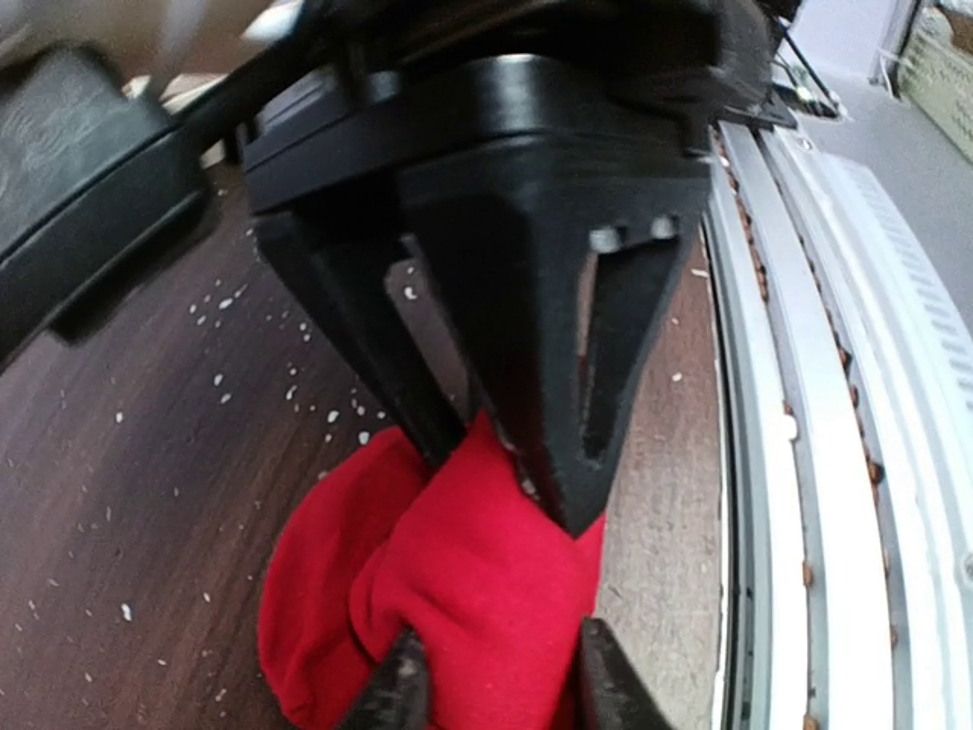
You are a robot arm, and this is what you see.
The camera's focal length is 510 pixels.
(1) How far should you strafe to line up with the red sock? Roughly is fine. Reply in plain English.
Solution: 1 centimeter to the left to line up with the red sock.
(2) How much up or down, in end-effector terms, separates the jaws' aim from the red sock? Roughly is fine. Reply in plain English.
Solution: Approximately 2 centimeters up.
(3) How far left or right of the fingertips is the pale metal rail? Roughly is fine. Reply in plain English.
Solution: 9 centimeters to the right to line up with the pale metal rail.
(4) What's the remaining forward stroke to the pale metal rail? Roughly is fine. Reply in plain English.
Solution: I'd say 5 centimeters.
